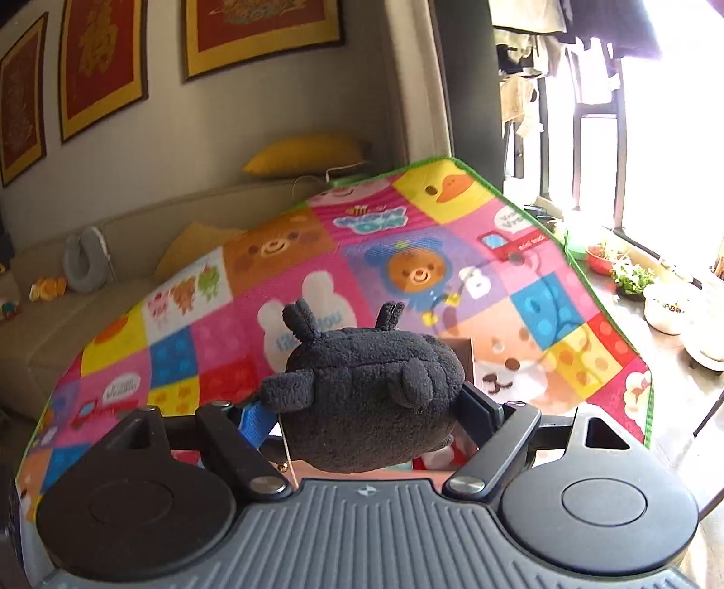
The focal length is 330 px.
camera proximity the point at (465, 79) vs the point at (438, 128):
The point at (438, 128)
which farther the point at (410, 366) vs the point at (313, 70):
The point at (313, 70)
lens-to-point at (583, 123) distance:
221.3 centimetres
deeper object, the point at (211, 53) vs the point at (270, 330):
The point at (211, 53)
